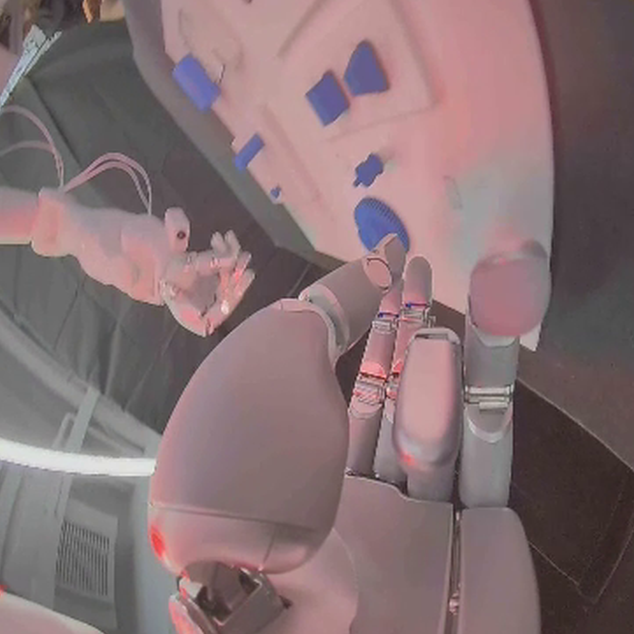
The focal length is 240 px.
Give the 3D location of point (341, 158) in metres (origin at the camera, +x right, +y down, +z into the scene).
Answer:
(0.021, -0.111, 0.193)

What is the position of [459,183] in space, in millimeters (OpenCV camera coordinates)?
(83, -65, 119)

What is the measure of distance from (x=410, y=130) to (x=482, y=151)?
4.5cm

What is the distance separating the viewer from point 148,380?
1165mm

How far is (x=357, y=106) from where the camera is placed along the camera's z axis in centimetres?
12.6

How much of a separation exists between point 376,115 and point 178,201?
1.358 metres

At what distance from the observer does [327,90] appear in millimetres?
122

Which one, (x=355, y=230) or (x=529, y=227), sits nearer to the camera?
(x=529, y=227)

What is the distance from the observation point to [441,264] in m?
0.183

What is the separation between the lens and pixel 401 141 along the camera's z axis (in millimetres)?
131

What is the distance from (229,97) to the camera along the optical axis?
0.825 ft

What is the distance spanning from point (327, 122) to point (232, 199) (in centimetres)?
125.8

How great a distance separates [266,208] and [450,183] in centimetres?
50.9

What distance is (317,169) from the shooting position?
23.5cm

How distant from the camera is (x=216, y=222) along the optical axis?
1.231m

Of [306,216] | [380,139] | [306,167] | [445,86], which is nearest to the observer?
[445,86]

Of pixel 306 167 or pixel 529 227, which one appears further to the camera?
pixel 306 167

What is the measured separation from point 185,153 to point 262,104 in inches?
48.68

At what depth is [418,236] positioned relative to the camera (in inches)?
7.24

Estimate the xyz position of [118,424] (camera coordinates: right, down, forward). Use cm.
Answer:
(-191.9, 78.0, 173.3)

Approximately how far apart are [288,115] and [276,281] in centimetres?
140.1

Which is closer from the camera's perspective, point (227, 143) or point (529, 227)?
point (529, 227)

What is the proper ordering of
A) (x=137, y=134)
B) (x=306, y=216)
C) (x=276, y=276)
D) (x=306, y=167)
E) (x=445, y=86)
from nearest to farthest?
(x=445, y=86) < (x=306, y=167) < (x=306, y=216) < (x=137, y=134) < (x=276, y=276)
